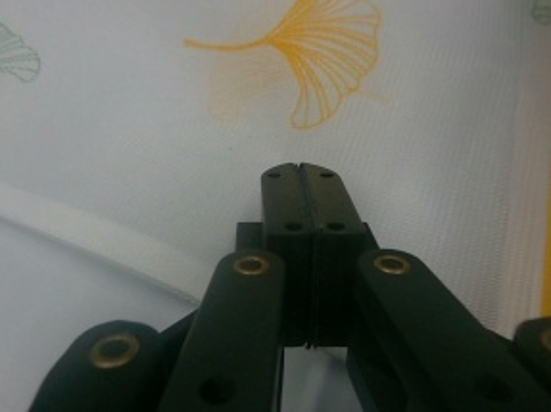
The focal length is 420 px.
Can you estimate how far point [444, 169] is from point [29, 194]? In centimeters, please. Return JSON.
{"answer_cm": 12.1}

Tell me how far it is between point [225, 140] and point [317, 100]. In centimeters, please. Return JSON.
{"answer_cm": 3.1}

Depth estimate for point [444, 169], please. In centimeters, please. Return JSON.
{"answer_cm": 11.7}

